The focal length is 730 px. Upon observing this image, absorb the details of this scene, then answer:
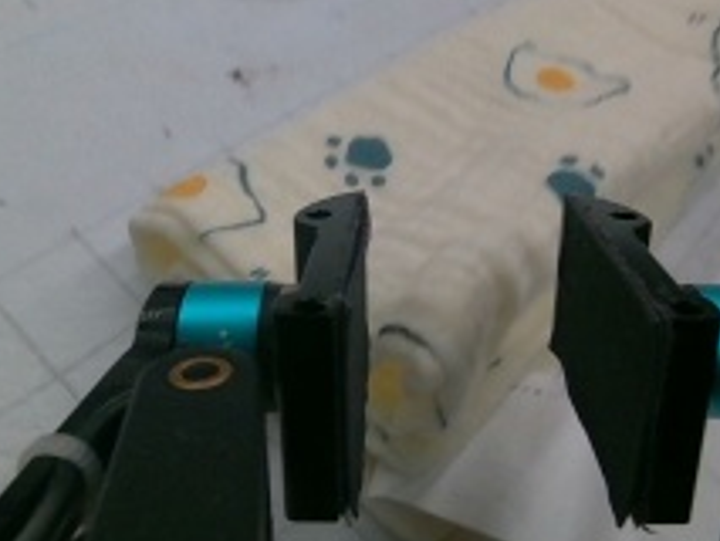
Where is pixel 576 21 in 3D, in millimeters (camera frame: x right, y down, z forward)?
(60, -69, 196)

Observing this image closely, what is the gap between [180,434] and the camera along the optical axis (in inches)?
2.38

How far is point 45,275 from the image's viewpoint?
144 mm

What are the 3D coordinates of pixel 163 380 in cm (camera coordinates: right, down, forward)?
(-1.7, 1.0, 6.7)

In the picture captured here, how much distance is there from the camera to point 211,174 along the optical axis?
5.38 inches

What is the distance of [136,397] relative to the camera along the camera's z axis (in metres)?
0.065

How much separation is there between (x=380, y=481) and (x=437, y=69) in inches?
3.91

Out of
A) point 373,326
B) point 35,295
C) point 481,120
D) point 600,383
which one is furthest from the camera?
point 481,120

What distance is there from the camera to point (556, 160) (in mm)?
158

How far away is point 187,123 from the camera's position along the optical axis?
175 mm

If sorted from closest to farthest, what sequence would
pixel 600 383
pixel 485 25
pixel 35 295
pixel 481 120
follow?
pixel 600 383, pixel 35 295, pixel 481 120, pixel 485 25

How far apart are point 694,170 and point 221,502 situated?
172mm

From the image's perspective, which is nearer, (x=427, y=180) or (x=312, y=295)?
(x=312, y=295)

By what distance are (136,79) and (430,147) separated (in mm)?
77

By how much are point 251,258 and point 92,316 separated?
0.125 feet

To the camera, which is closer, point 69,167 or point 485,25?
point 69,167

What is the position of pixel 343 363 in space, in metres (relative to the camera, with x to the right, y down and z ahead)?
(-0.002, 0.009, 0.073)

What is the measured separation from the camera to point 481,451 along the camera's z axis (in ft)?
0.417

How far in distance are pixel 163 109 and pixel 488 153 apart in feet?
0.258

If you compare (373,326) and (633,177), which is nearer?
(373,326)

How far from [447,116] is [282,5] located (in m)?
0.076

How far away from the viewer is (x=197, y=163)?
16.8cm

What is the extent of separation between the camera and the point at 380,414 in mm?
119
